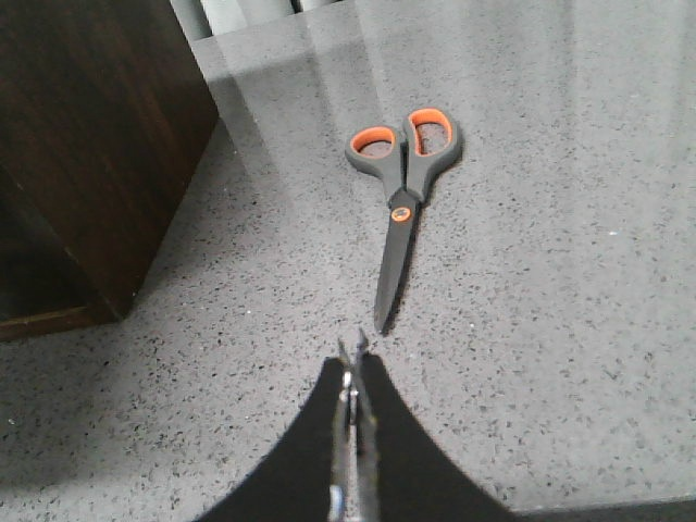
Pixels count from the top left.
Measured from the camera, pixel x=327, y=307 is 0.27 m away.
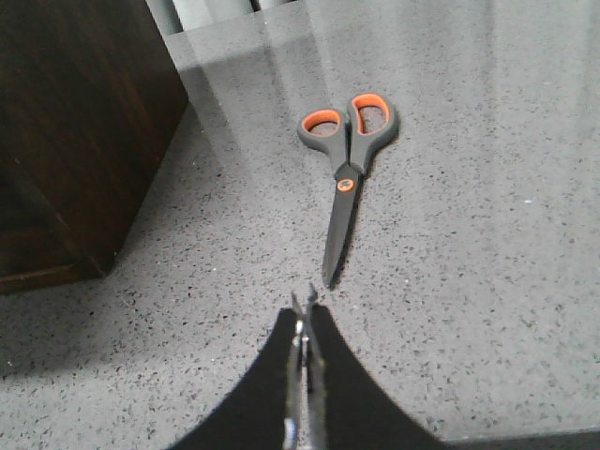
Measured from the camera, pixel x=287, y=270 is 0.27 m away.
